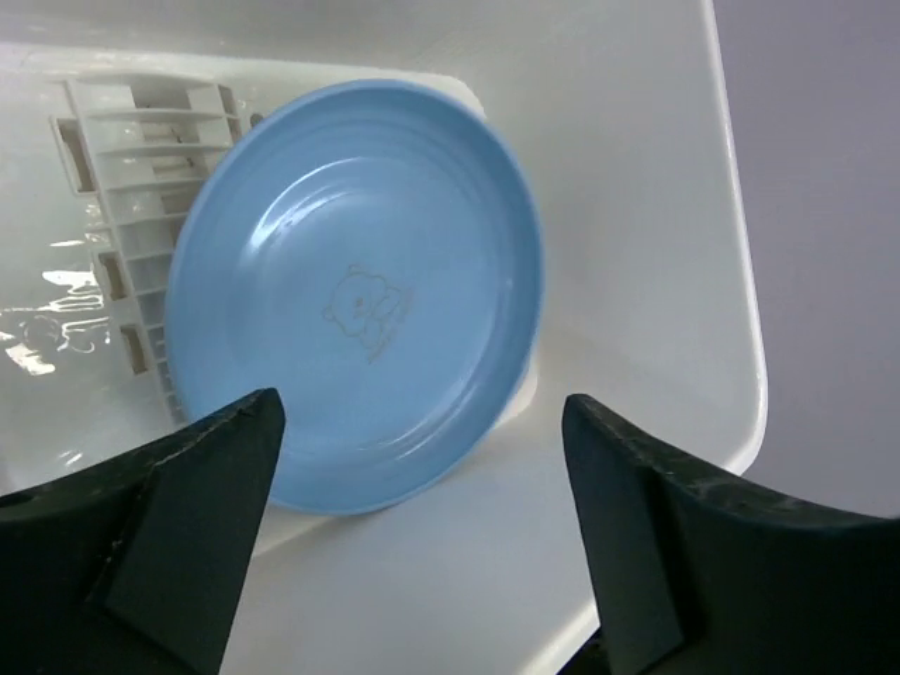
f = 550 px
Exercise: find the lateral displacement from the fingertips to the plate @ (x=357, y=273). Left by 3 cm
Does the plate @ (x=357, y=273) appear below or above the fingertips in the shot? Above
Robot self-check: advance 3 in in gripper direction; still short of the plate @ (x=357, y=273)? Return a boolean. True
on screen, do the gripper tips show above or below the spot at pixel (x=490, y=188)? Below
